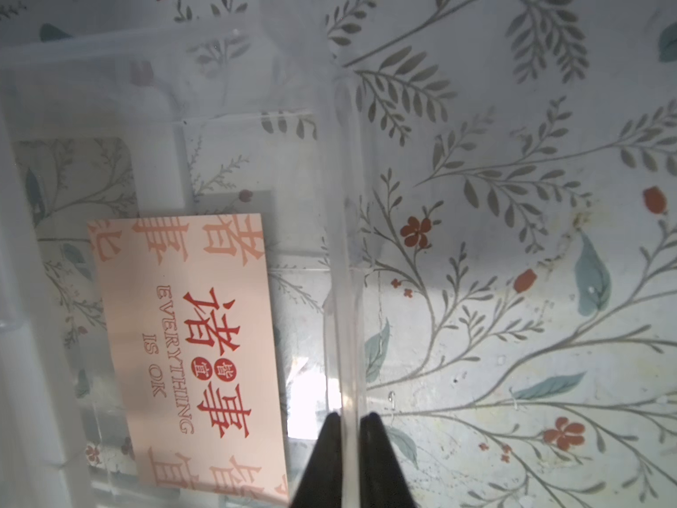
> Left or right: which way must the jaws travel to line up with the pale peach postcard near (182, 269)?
left
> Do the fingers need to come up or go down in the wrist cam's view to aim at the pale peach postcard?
up
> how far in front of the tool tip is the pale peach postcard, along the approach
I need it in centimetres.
6.8
